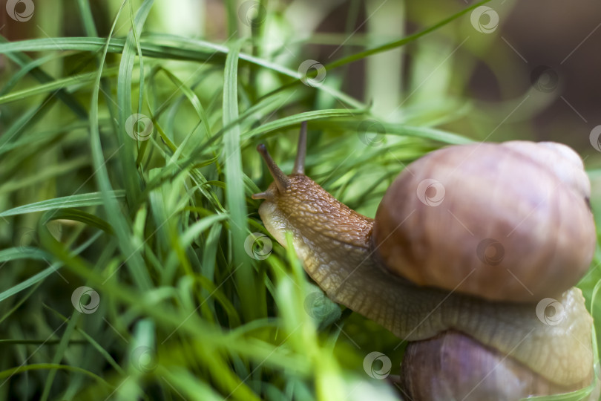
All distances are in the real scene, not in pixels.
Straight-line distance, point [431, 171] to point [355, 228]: 0.02 metres.
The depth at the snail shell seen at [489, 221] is 0.13 metres.
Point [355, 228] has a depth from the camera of 0.15 metres.
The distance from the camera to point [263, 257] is 0.14 metres.
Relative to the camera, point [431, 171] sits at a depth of 0.14 metres.
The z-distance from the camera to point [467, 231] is 0.13 metres.
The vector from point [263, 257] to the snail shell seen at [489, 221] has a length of 0.04 metres.
